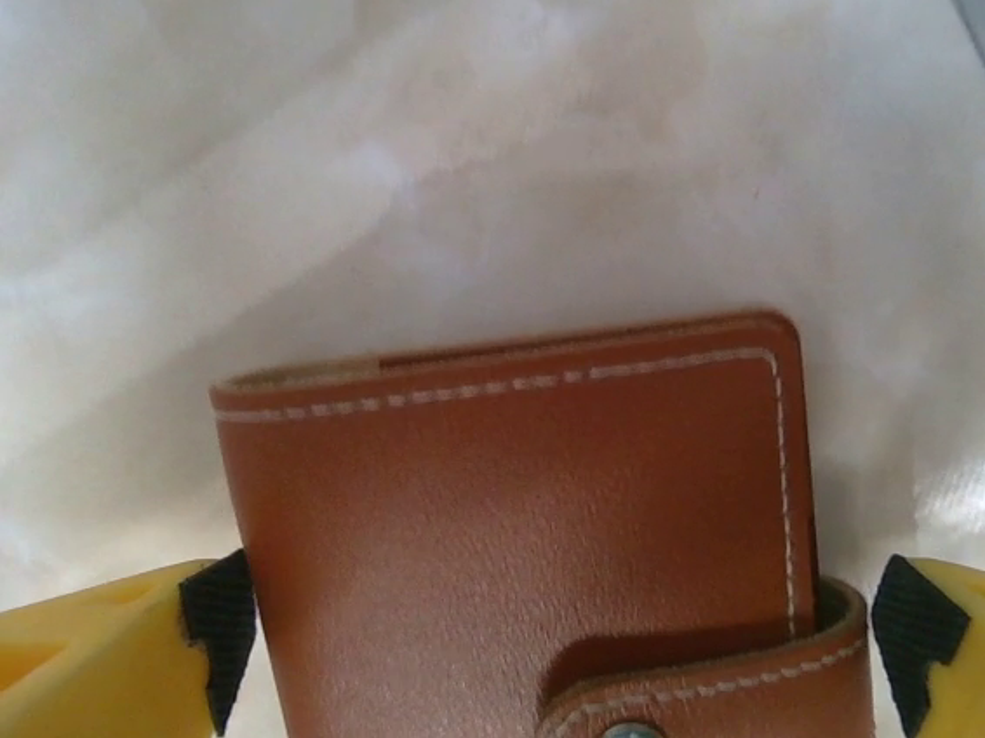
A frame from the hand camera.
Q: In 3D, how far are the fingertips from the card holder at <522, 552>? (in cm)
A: 1.1
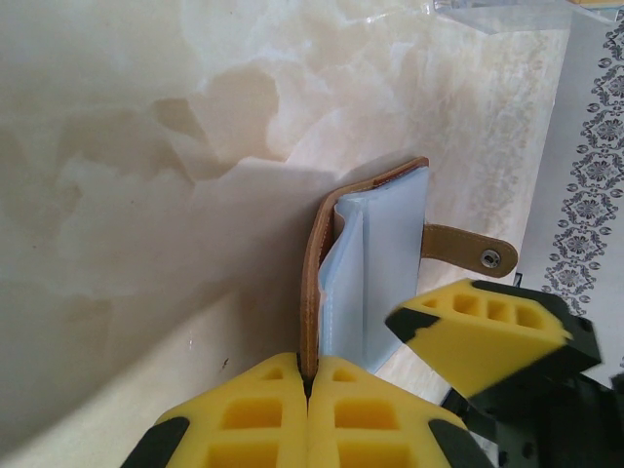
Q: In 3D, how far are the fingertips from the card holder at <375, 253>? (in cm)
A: 7.1
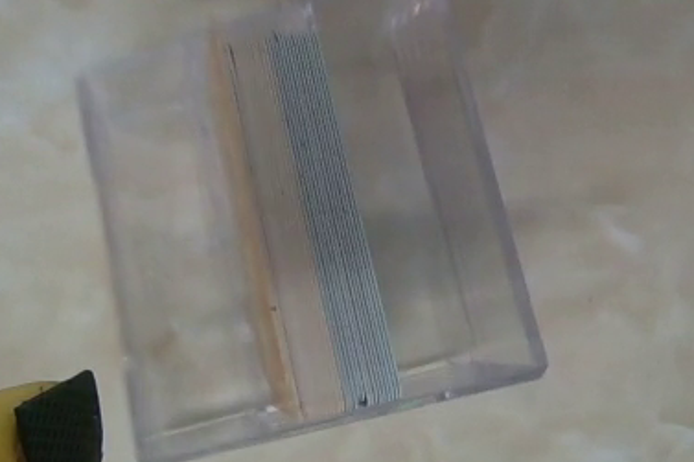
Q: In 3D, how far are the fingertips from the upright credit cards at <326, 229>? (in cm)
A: 7.8
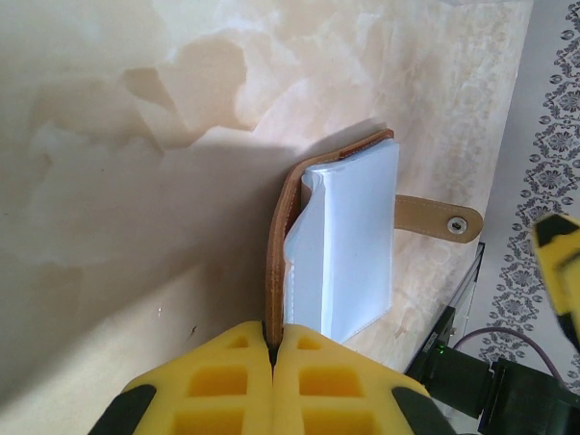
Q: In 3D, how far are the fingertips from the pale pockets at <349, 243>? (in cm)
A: 7.7
